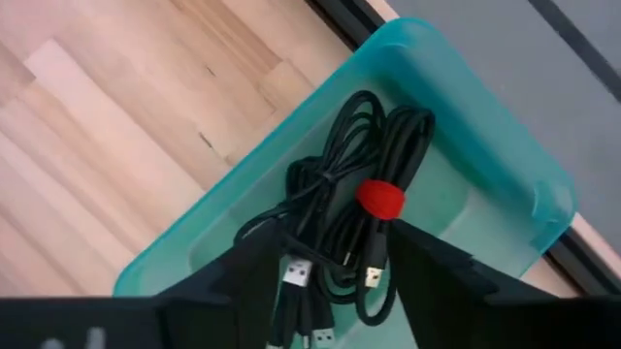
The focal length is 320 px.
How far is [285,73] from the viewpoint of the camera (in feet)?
0.71

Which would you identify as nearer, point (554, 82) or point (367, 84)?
point (367, 84)

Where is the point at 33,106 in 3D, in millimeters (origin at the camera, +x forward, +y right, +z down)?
(196, -173, -44)

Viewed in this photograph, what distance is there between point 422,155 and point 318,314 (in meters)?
0.11

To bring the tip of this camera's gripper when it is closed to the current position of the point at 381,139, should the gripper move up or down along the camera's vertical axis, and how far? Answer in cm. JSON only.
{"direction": "up", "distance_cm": 3.9}

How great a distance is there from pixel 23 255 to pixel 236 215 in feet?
0.43

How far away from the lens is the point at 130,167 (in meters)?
0.20

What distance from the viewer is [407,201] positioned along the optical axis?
8.62 inches

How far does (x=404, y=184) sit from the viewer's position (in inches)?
6.90

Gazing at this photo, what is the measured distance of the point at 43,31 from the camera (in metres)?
0.20

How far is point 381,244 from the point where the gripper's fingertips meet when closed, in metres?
0.08

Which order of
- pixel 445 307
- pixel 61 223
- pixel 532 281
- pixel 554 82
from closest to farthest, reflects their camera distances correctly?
pixel 445 307 → pixel 61 223 → pixel 532 281 → pixel 554 82

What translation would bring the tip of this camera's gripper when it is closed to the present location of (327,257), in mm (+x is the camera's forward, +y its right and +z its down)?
(64, 0, 26)

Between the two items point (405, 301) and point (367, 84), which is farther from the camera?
point (367, 84)

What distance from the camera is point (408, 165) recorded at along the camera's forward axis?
174 mm

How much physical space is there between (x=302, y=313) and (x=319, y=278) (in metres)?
0.02

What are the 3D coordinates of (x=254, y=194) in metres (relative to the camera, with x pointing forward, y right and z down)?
(0.207, -0.035, 0.012)

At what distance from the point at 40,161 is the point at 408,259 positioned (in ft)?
0.74

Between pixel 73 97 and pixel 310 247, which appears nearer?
pixel 310 247

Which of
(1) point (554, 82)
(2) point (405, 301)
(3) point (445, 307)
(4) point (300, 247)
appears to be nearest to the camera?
(3) point (445, 307)

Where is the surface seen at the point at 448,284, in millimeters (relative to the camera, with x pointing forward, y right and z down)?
(68, 30, 23)

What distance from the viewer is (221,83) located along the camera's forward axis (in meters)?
0.21

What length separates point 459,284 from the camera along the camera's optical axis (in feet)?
0.21

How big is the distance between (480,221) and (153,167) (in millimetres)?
228

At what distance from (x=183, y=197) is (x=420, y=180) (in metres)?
0.16

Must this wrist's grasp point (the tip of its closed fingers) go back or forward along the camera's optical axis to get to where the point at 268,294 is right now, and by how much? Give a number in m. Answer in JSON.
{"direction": "back", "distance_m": 0.024}

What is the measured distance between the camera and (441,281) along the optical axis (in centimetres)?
7.0
